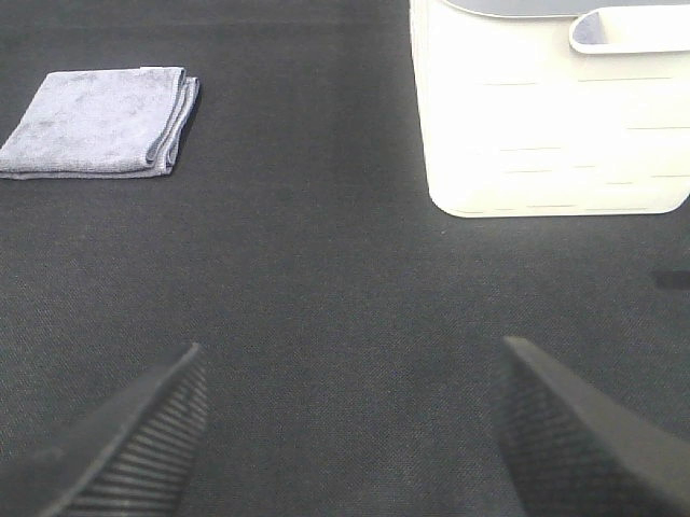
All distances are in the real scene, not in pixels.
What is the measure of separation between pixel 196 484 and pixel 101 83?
0.440 metres

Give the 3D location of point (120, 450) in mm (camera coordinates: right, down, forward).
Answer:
(-32, 30, 77)

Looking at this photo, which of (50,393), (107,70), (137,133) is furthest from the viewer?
(107,70)

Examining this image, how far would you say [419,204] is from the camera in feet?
1.572

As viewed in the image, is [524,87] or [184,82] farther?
[184,82]

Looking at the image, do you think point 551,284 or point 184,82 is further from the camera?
point 184,82

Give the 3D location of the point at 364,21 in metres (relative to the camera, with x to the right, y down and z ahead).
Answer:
(0.025, -0.275, 0.679)

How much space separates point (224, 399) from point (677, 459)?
33.3 centimetres

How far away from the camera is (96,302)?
0.424 m

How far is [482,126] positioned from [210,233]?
0.790ft

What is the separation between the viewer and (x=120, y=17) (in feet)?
2.290

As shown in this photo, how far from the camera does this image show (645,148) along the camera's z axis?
394 millimetres

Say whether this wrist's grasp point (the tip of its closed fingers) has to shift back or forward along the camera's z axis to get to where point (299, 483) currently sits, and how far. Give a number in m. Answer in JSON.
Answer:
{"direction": "forward", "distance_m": 0.214}

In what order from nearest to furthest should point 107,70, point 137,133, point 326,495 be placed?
point 326,495 < point 137,133 < point 107,70

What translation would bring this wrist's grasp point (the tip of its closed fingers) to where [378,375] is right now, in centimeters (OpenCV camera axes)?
(2.3, 6.3, 25.7)

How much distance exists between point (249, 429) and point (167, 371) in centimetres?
27.7

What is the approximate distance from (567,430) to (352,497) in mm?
274

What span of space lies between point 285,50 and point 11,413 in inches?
18.32

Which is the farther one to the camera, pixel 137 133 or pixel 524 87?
pixel 137 133

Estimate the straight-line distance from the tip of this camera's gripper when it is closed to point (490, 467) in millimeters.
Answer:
259

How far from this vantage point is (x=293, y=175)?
0.508m

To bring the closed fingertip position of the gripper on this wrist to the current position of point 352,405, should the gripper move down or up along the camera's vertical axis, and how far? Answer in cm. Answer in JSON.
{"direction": "down", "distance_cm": 8.1}

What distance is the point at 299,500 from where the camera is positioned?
1.077ft

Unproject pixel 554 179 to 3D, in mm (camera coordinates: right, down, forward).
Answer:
(163, -47, 423)

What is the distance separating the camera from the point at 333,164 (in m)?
0.516

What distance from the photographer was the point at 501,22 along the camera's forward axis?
314mm

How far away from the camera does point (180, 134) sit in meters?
0.549
